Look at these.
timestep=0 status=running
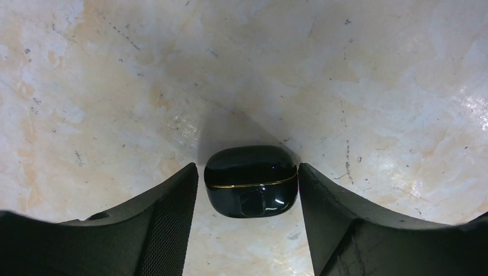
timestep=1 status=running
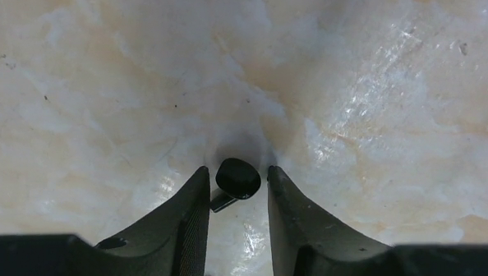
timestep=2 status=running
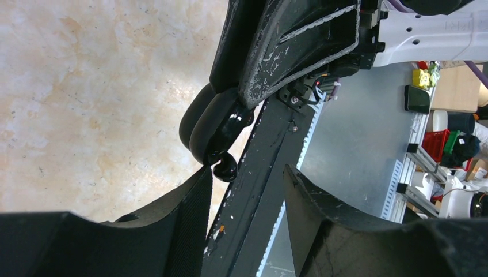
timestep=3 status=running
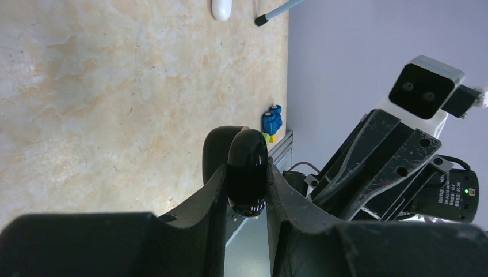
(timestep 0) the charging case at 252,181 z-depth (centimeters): 13
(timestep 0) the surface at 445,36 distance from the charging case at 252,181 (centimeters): 12
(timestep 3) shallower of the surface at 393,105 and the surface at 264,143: surface at 264,143
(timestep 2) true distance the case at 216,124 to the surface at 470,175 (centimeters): 319
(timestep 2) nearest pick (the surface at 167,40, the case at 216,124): case at 216,124
